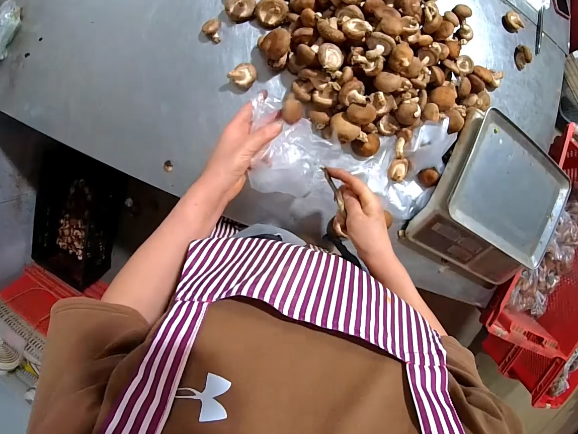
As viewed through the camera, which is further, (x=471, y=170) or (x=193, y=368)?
(x=471, y=170)

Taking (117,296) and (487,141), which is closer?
(117,296)

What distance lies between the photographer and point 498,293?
2.243 ft

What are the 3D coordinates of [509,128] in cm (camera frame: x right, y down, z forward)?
(44.6, -16.9, 48.9)

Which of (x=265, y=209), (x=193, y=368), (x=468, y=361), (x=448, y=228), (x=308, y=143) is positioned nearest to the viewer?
(x=193, y=368)

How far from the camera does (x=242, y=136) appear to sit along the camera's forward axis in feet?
1.315

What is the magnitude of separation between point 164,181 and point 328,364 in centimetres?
50.8

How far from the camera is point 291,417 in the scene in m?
0.179

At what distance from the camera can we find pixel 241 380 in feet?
0.659

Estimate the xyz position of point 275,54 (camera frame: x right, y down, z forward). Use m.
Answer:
(-0.026, -0.286, 0.493)

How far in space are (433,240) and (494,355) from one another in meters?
1.369

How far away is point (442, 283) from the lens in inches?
26.16

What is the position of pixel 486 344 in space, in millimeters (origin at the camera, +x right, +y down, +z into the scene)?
(1167, 789, 1459)

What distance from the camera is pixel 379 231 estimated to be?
41.9 cm

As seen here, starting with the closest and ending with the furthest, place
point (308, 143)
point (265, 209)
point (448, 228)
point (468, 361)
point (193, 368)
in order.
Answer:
point (193, 368)
point (468, 361)
point (308, 143)
point (448, 228)
point (265, 209)

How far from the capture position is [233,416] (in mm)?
174

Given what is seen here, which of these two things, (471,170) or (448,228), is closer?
(471,170)

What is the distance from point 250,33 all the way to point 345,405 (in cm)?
62.8

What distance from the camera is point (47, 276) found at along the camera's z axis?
1.187 metres

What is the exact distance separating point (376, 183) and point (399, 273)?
0.740 feet

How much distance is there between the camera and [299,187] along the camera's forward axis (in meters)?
0.532

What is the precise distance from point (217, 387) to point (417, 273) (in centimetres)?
58.2

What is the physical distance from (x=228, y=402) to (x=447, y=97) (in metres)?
0.619
